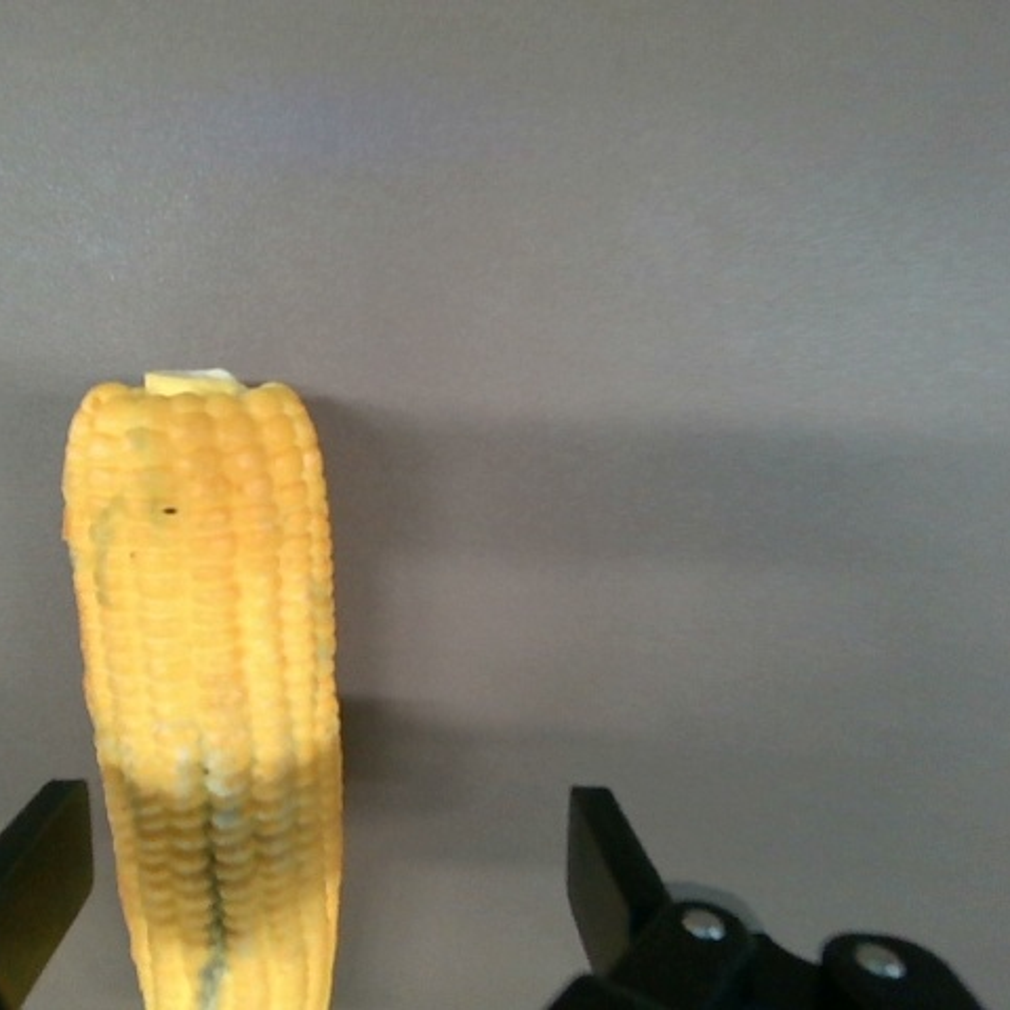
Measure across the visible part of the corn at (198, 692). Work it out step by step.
Real span ≈ 4.6 cm
Endpoints: (84, 698), (336, 686)
Apparent span = √((336 − 84)² + (698 − 686)²) = 252 px
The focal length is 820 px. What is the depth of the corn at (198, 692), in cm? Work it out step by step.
Depth = focal length × real span / apparent span = 820 × 4.6 / 252 = 15.0 cm
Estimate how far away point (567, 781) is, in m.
0.193
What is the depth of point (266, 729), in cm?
14.6
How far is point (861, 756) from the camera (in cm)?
19.3
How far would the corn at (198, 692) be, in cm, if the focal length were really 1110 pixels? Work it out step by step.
Depth = focal length × real span / apparent span = 1110 × 4.6 / 252 = 20.3 cm
